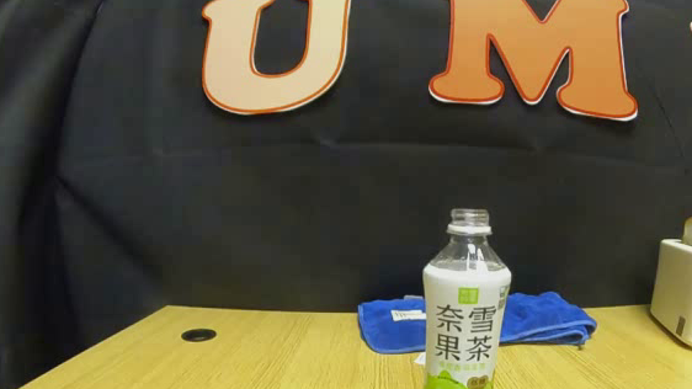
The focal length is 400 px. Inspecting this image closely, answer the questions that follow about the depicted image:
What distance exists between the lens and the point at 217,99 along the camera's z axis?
22.04 inches

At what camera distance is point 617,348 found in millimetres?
358

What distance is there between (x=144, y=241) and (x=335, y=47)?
1.469 ft

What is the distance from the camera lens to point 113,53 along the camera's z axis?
59.5 centimetres

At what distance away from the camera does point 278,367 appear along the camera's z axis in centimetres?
37.9

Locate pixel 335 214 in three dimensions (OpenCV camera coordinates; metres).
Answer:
(-0.015, 0.032, 0.560)

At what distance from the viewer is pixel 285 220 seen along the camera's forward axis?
1.858 feet

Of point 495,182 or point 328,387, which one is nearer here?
point 328,387

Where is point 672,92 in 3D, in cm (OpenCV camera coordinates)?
(48.1, -20.9, 43.4)

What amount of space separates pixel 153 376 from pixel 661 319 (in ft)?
2.18

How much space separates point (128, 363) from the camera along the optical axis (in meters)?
0.37

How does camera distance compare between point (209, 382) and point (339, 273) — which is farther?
point (339, 273)

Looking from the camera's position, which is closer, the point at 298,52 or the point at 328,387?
the point at 328,387

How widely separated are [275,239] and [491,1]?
518mm

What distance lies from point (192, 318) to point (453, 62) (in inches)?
22.44

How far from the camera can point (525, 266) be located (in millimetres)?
519

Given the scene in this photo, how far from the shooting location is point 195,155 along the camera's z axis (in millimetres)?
578

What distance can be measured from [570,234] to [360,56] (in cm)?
42.6

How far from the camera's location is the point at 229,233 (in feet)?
1.88

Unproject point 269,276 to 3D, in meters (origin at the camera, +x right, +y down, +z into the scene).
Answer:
(-0.117, 0.135, 0.570)

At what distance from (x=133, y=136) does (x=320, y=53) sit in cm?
33.6
